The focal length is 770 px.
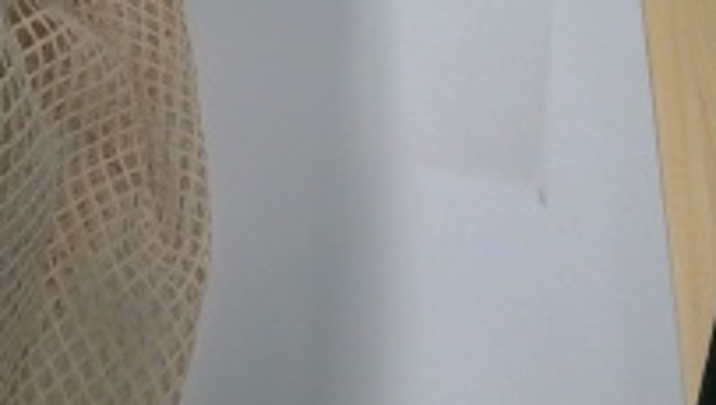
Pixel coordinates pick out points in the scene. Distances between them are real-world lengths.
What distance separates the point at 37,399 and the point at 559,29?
200mm

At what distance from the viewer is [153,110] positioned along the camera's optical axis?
0.231 meters

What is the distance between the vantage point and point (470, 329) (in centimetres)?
22.1

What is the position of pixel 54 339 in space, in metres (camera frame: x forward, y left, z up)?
(0.196, 0.082, -0.037)

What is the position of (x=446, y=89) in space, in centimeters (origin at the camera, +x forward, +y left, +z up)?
(25.2, -2.7, 3.6)

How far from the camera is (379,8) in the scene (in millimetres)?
262

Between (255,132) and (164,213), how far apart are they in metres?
0.040

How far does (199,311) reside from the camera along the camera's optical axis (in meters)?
0.213

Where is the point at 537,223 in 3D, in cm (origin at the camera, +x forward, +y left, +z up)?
(23.7, -5.3, -0.7)

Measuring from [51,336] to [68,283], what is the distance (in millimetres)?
15

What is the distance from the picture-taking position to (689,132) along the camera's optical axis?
0.256m

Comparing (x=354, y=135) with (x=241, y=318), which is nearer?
(x=241, y=318)

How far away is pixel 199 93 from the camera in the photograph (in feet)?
0.792

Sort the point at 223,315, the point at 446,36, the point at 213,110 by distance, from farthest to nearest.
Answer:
the point at 446,36
the point at 213,110
the point at 223,315

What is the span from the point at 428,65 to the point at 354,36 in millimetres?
26

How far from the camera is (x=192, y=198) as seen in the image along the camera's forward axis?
0.224 meters

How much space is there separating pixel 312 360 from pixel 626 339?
8.9cm

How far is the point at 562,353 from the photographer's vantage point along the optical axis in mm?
222

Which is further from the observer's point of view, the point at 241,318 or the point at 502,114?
the point at 502,114

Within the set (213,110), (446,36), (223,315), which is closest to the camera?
(223,315)

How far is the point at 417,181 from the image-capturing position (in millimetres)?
238

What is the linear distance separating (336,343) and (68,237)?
81mm

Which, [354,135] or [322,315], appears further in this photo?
[354,135]
